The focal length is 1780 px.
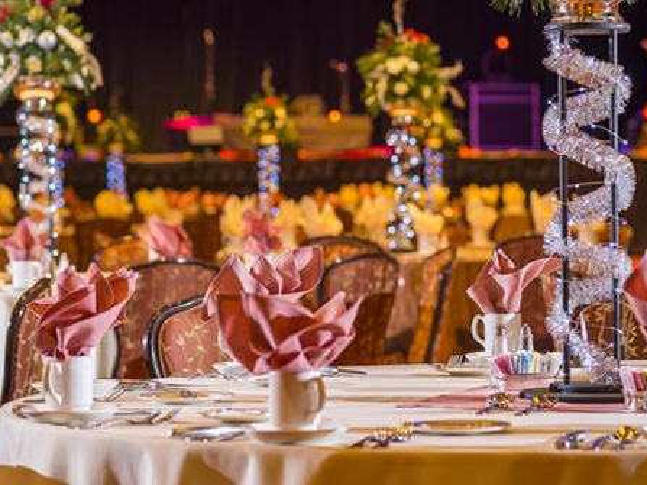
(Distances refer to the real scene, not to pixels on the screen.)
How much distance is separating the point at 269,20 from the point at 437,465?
19.9 metres

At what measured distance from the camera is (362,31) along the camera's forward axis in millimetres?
22247

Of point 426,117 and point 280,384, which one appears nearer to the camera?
point 280,384

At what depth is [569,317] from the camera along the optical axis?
3.37 m

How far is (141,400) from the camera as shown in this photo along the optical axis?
134 inches

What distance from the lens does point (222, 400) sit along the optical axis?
3390 millimetres

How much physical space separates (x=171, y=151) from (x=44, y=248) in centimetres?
1356

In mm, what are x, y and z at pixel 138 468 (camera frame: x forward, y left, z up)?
(2838, 295, -360)

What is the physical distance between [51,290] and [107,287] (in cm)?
198

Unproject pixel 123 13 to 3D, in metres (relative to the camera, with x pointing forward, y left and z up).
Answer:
(21.98, 2.47, 2.82)

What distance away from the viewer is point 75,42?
805cm

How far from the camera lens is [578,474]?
2.64 m

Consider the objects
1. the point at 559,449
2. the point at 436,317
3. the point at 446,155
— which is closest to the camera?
the point at 559,449

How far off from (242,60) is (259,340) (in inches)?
764

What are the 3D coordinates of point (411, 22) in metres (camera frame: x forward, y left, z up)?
(21.95, -1.09, 2.72)

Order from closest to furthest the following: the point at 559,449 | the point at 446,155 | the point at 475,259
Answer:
the point at 559,449
the point at 475,259
the point at 446,155

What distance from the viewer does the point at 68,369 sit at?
3.16m

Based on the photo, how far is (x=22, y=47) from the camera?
8048 mm

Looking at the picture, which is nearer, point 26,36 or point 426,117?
point 26,36

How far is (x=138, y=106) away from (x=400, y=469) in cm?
1960

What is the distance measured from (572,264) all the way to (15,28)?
5.11m

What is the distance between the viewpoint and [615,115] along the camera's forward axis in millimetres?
3339

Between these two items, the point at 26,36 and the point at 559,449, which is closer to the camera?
the point at 559,449
